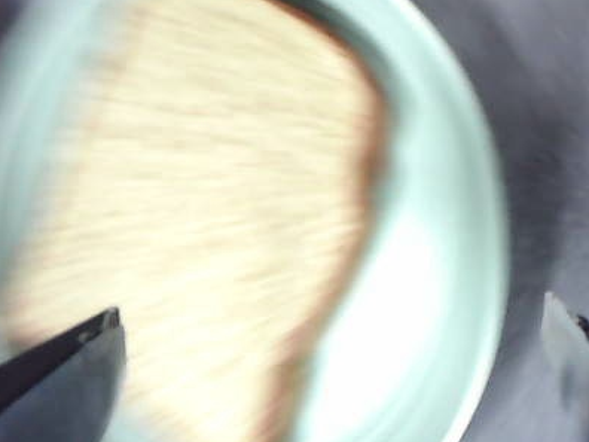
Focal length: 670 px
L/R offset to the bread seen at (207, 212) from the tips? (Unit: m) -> left 0.042m
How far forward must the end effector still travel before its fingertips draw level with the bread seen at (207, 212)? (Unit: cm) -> about 8.3cm
